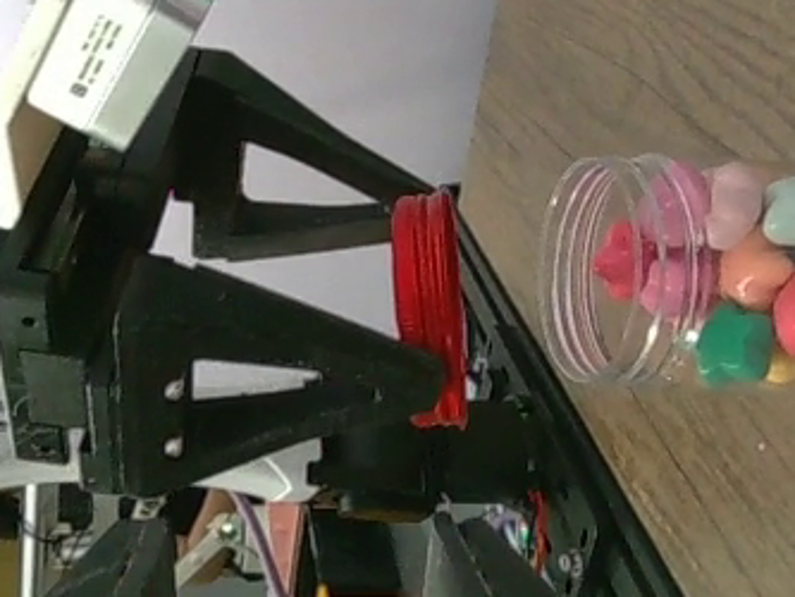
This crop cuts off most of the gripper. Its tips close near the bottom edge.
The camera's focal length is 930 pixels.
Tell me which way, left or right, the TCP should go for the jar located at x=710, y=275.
Right
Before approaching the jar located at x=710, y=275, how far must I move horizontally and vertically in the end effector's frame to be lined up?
4.0 inches to the right / 1.4 inches down
